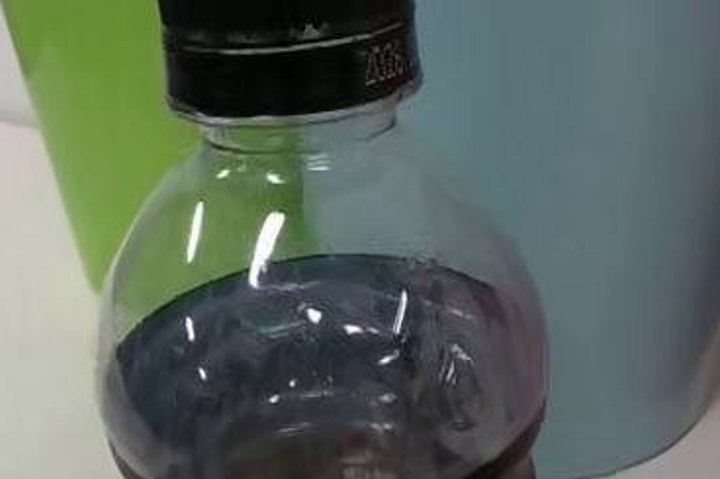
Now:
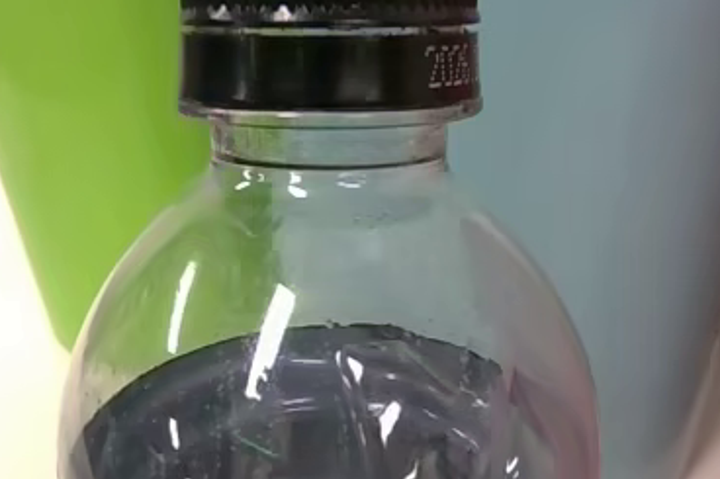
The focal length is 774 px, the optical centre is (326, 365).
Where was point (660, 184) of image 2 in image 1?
[676, 106]
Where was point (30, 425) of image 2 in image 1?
[68, 366]
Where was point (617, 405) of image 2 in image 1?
[634, 329]
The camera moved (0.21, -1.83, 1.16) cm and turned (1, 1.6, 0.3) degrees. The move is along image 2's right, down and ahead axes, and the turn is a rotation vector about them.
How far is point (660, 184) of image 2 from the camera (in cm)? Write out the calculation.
In image 1: (676, 106)
Lens distortion: small
With the camera's turn undone = (676, 106) rotated by (-1, -1.6, -0.3) degrees = (647, 122)
Parallax in y = 122 - 184 = -62 px
Pixels from centre = 122 - 365 = -243 px
Depth = (focal length × move down - pixels from centre × move ahead) / parallax = (774 × (-1.83) - (-243) × 1.16) / (-62) = (-1416.42 - (-281.88)) / (-62) = -1134.54 / (-62) = 18.3 cm
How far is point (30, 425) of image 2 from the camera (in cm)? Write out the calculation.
In image 1: (68, 366)
Lens distortion: small
With the camera's turn undone = (68, 366) rotated by (-1, -1.6, -0.3) degrees = (44, 381)
Parallax in y = 381 - 425 = -44 px
Pixels from centre = 381 - 365 = 16 px
Depth = (focal length × move down - pixels from centre × move ahead) / parallax = (774 × (-1.83) - 16 × 1.16) / (-44) = (-1416.42 - 18.56) / (-44) = -1434.98 / (-44) = 32.6 cm
